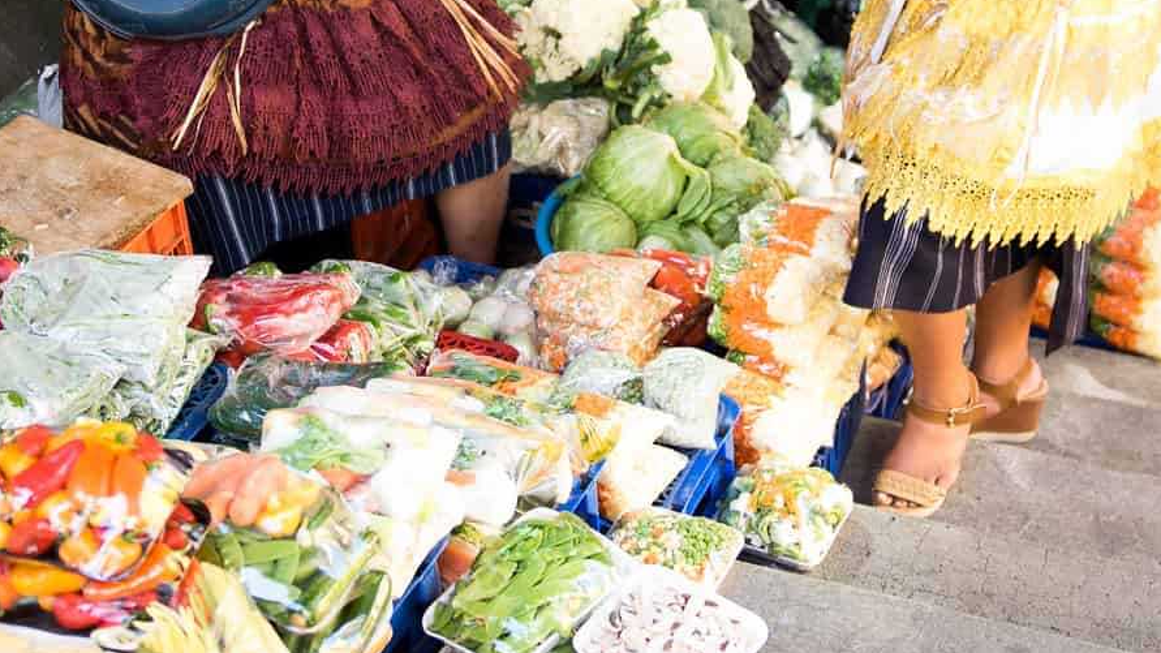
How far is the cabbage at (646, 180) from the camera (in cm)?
451.2
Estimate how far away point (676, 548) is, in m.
3.184
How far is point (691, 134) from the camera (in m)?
4.750
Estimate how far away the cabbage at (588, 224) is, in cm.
443.8
